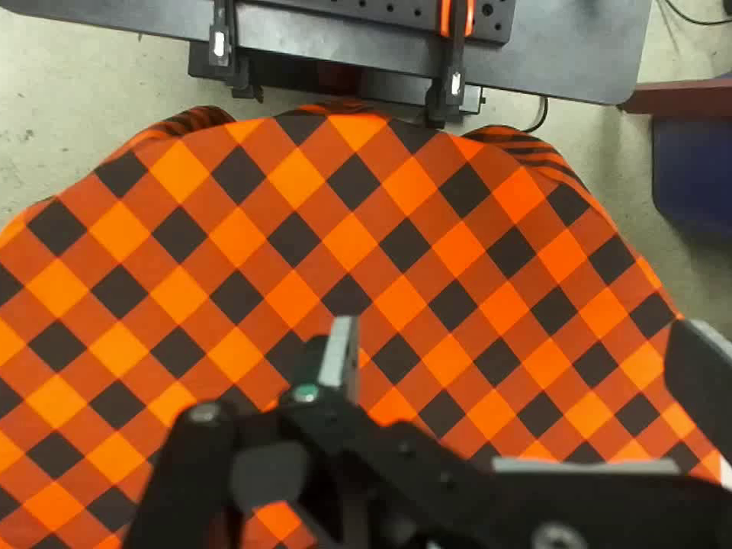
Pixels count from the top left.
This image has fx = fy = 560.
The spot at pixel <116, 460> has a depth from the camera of 585 mm.
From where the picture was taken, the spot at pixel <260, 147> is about 533 mm away.
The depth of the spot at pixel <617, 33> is 534 mm.
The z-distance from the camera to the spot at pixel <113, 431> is 579 mm.
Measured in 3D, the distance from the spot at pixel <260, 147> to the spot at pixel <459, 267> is 225 mm.
